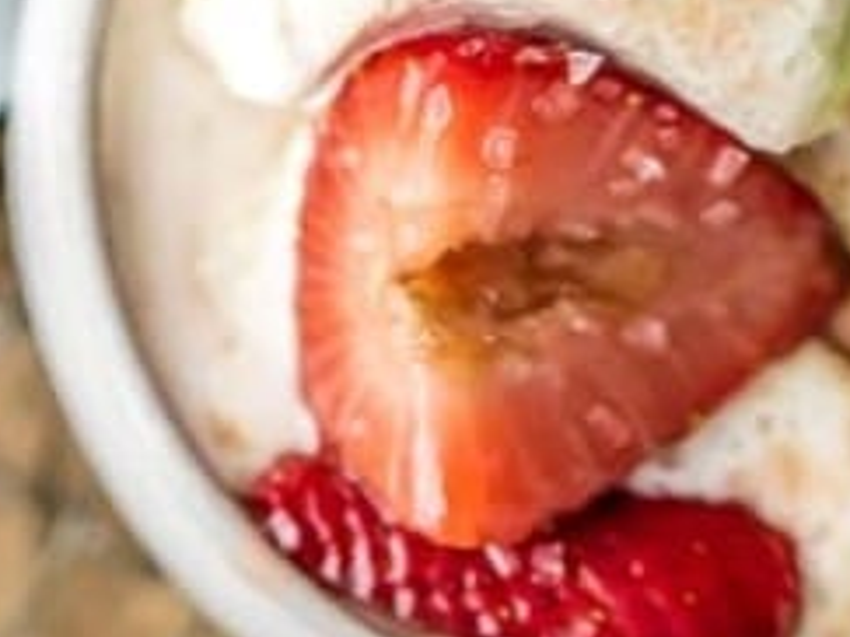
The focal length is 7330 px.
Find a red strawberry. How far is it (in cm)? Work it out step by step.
Location: (536, 274)
Endpoints: (299, 337), (816, 204)
Apparent span = sqrt((816 - 299)^2 + (337 - 204)^2) = 534 px
True span: about 4.6 cm
Distance = focal length * true span / apparent span = 7330 * 4.6 / 534 = 63.1 cm
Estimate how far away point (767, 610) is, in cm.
64.1
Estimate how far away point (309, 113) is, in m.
0.639
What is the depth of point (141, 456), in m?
0.645
